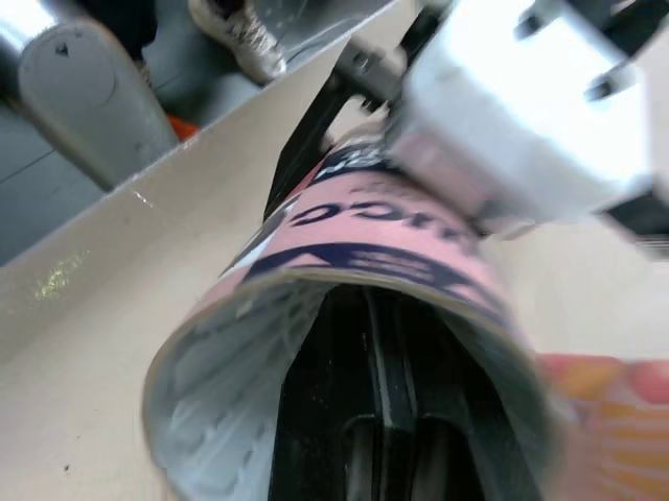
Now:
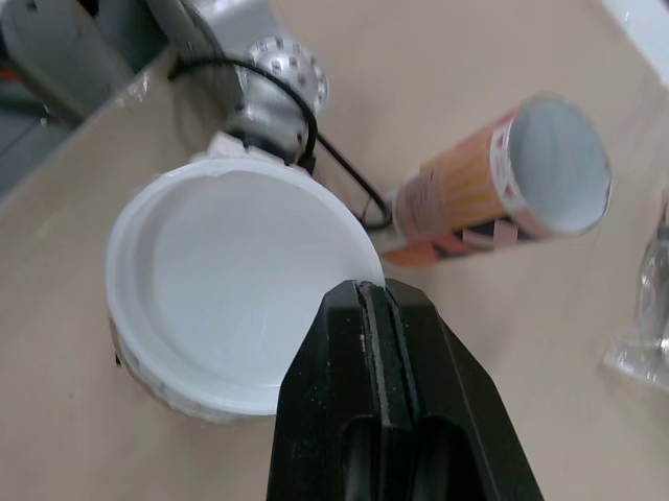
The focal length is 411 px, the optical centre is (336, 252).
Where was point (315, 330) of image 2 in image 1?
on the gripper
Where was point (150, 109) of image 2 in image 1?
[157, 229]
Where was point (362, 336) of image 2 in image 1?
on the gripper
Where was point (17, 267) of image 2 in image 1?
out of view
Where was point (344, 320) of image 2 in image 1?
on the gripper
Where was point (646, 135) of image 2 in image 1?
out of view
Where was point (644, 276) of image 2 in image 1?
out of view
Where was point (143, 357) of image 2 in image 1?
moved
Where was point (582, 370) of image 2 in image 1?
out of view
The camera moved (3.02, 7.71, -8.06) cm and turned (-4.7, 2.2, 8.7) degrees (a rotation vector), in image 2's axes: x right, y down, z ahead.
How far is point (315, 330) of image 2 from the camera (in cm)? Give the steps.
In image 1: it moves with the camera, so can't triangulate
Depth ≈ 7.3 cm
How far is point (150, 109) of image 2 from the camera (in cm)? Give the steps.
In image 1: (157, 229)
Lens distortion: small
With the camera's turn undone = (157, 229) rotated by (4.7, -2.2, -8.7) degrees = (133, 224)
Parallax in y = 224 - 109 = 115 px
Pixels from centre = 224 - 252 = -28 px
Depth = (focal length * move down - pixels from centre * move ahead) / parallax = (411 * 7.71 - (-28) * (-8.06)) / 115 = (3168.81 - 225.68) / 115 = 2943.13 / 115 = 25.6 cm
